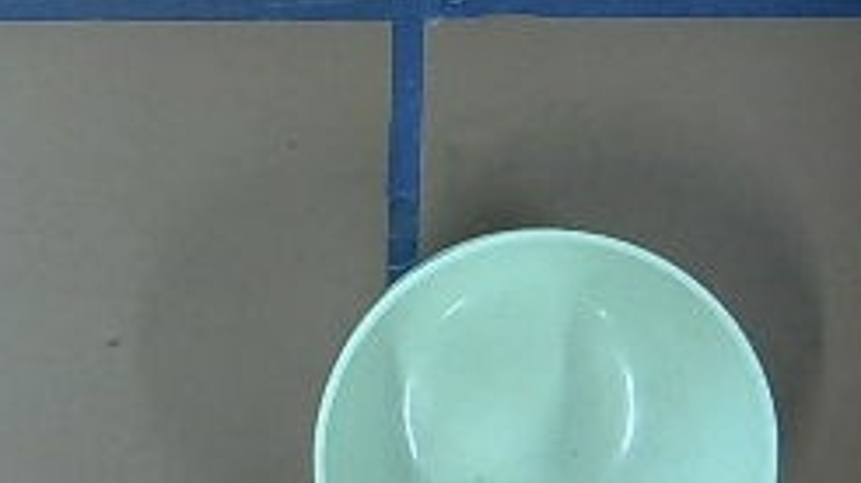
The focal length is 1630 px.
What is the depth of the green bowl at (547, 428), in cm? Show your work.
Physical size ≈ 13.4 cm
Edge pixels: (316, 456), (775, 456)
Size in pixels = 775 − 316 = 459 px
Depth = focal length × physical size ÷ size in pixels = 1630 × 13.4 ÷ 459 = 47.6 cm
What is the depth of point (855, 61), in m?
0.519
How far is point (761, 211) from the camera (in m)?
0.524
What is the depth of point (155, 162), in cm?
52.1
